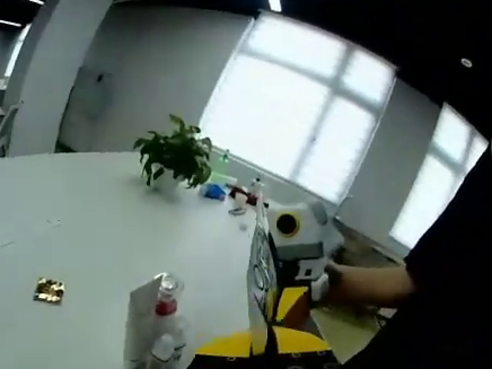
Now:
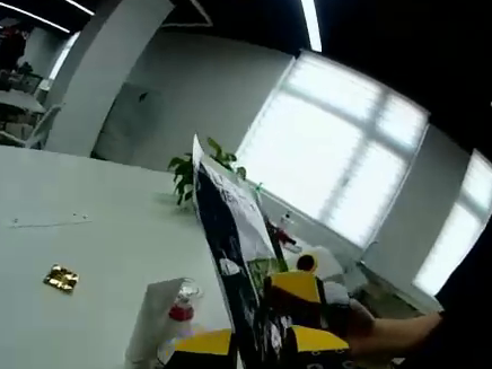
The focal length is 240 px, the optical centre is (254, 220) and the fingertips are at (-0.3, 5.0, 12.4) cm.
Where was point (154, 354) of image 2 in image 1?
[148, 352]
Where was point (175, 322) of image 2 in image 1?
[161, 317]
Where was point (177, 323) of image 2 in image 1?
[163, 318]
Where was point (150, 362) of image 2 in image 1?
[146, 359]
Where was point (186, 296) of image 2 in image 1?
[167, 291]
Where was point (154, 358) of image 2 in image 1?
[148, 355]
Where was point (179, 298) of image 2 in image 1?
[161, 294]
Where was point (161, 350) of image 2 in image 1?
[155, 347]
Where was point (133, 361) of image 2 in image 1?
[131, 360]
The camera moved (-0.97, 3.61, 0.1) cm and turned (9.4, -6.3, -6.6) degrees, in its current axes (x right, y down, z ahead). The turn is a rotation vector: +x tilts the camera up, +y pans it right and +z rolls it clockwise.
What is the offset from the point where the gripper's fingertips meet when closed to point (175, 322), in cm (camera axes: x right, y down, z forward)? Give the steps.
In image 1: (161, 317)
Lens distortion: significant, but it mostly cancels in the depth
With the camera's turn undone = (161, 317) rotated by (-9.4, 6.3, 6.6) degrees = (171, 351)
Disparity in y = 351 − 322 = 29 px
Pixels from centre = 351 − 220 = 131 px
Depth = (focal length × move down − pixels from centre × move ahead) / disparity = (240 × 3.61 − 131 × 0.1) / 29 = (866.4 − 13.1) / 29 = 853.3 / 29 = 29.4 cm
Right of the camera ≈ -10.8 cm
Down from the camera ≈ 14.0 cm
From the fingertips = (right, down, depth) − fingertips = (-10.8, 14.0, 29.4) − (-0.3, 5.0, 12.4) = (-10.5, 9.0, 17.0) cm
Is that point where the fingertips would close? no
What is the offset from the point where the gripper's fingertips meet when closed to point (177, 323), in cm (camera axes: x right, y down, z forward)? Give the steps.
In image 1: (163, 318)
Lens distortion: significant, but it mostly cancels in the depth
With the camera's turn undone = (163, 318) rotated by (-9.4, 6.3, 6.6) degrees = (173, 352)
Disparity in y = 352 − 323 = 29 px
Pixels from centre = 352 − 220 = 132 px
Depth = (focal length × move down − pixels from centre × move ahead) / disparity = (240 × 3.61 − 132 × 0.1) / 29 = (866.4 − 13.2) / 29 = 853.2 / 29 = 29.4 cm
Right of the camera ≈ -10.5 cm
Down from the camera ≈ 14.1 cm
From the fingertips = (right, down, depth) − fingertips = (-10.5, 14.1, 29.4) − (-0.3, 5.0, 12.4) = (-10.2, 9.1, 17.0) cm
Is that point where the fingertips would close? no
